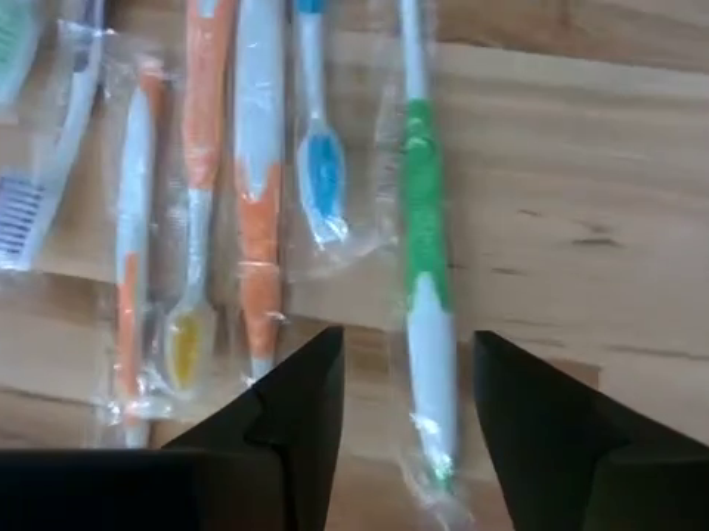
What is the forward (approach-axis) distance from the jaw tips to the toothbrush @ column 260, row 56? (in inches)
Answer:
I'd say 2 in.
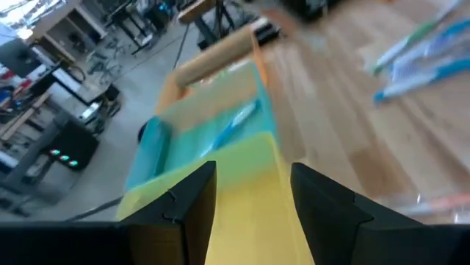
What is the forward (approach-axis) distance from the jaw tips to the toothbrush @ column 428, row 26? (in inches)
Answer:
I'd say 11 in.
